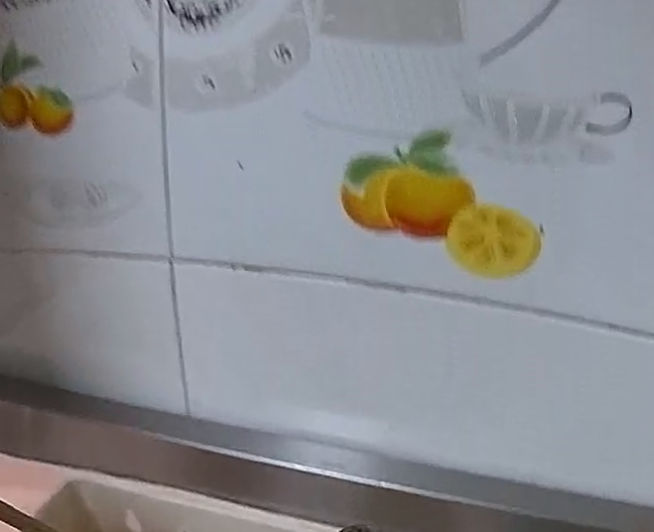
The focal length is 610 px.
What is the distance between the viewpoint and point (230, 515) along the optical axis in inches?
10.61

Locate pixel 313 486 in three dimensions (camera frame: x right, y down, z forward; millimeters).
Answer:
(-9, 129, 344)

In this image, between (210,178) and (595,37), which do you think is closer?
(595,37)

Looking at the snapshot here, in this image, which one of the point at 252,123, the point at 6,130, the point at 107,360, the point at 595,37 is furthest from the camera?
the point at 107,360

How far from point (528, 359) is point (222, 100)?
0.675ft

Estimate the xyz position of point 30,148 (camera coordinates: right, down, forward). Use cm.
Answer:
(-18.1, -8.2, 34.5)

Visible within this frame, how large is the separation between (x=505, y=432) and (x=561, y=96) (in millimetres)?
184

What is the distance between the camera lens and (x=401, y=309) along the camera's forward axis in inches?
12.49

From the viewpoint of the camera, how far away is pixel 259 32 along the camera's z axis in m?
0.285

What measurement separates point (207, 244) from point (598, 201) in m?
0.204

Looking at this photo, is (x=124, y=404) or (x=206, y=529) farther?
(x=124, y=404)

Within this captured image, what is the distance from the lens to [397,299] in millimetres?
316

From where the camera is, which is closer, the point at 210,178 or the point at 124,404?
the point at 210,178

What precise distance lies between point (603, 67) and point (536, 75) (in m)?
0.031

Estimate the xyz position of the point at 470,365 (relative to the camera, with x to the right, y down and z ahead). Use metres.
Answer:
(0.076, 0.051, 0.316)

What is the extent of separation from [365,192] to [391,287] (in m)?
0.052

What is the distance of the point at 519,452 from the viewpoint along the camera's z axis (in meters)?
0.325

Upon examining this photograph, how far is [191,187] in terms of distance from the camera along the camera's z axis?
0.326 m

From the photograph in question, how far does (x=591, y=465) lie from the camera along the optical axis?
0.313 m

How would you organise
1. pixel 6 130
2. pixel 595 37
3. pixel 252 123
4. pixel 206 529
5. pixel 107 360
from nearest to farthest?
pixel 595 37 → pixel 206 529 → pixel 252 123 → pixel 6 130 → pixel 107 360

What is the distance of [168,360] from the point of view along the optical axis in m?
0.375

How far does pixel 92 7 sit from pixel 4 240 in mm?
171

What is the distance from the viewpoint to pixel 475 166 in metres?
0.279
